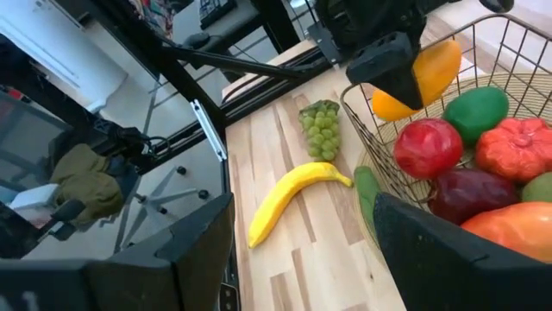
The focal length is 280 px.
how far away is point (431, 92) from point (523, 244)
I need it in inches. 6.9 in
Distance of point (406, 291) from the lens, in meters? 0.084 m
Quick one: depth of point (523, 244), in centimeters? 24.4 cm
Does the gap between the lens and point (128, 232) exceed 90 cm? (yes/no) yes
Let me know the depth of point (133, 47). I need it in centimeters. 55.0 cm
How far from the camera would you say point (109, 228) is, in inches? 80.9 in
